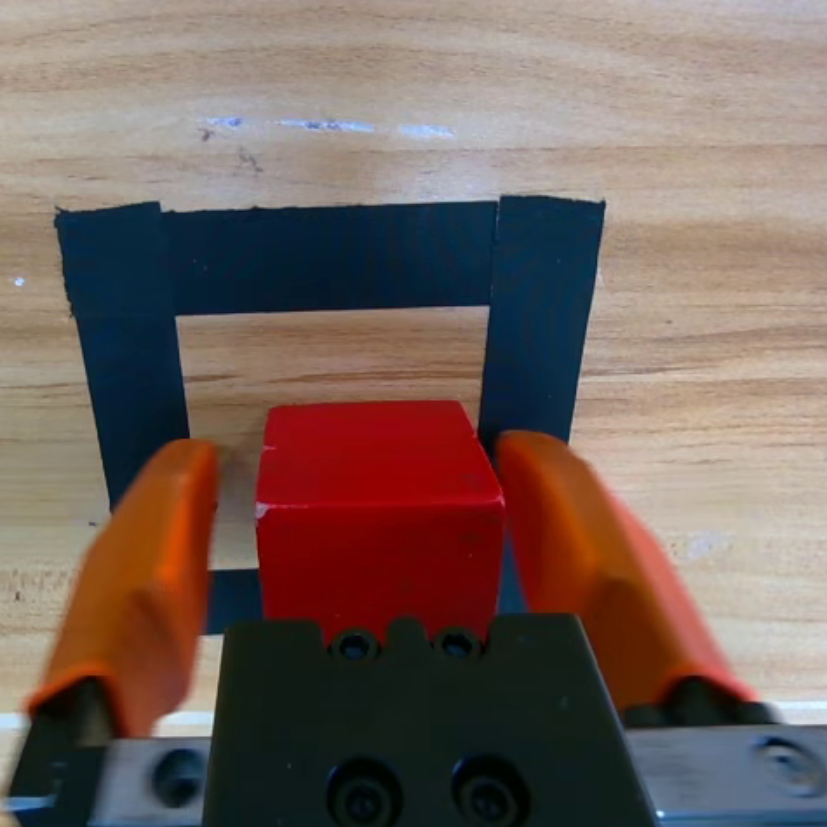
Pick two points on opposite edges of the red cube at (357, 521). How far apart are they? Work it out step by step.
True size ≈ 4.0 cm
Edge pixels: (256, 525), (503, 517)
Size in pixels = √((503 − 256)² + (525 − 517)²) = 247 px
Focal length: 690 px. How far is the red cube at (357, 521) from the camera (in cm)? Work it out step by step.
Depth = focal length × true size ÷ size in pixels = 690 × 4.0 ÷ 247 = 11.2 cm
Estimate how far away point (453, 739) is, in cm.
6.1
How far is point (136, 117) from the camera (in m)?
0.120
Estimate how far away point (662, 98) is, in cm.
11.9
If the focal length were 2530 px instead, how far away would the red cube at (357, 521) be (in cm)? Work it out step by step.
Depth = focal length × true size ÷ size in pixels = 2530 × 4.0 ÷ 247 = 41.0 cm
